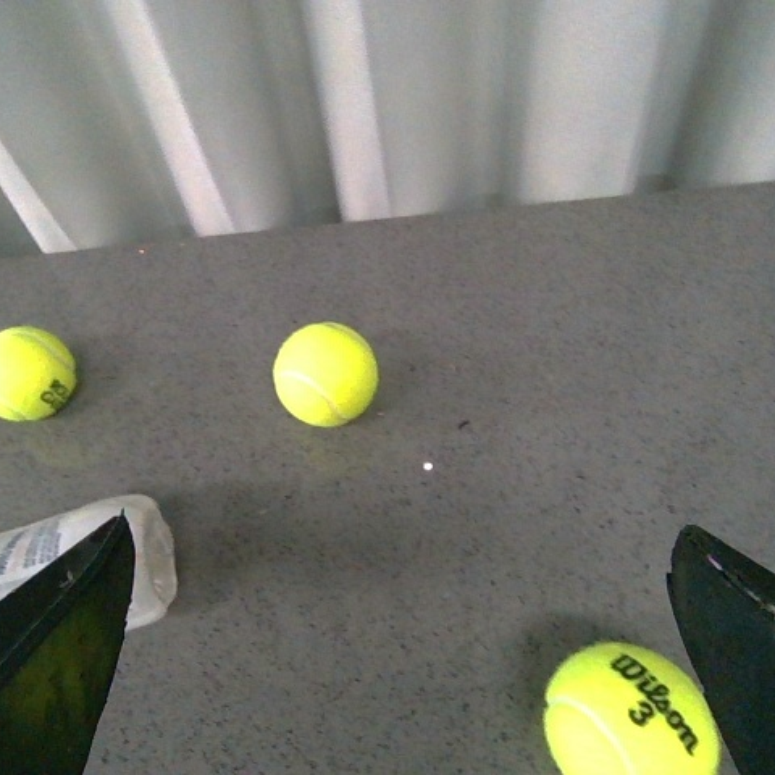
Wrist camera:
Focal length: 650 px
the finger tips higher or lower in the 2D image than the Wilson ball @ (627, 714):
higher
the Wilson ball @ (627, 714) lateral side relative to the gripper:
right
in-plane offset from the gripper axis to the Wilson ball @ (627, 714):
right by 10.9 centimeters and down by 17.0 centimeters
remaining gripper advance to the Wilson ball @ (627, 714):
8.2 centimeters
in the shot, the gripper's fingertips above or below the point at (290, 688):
above
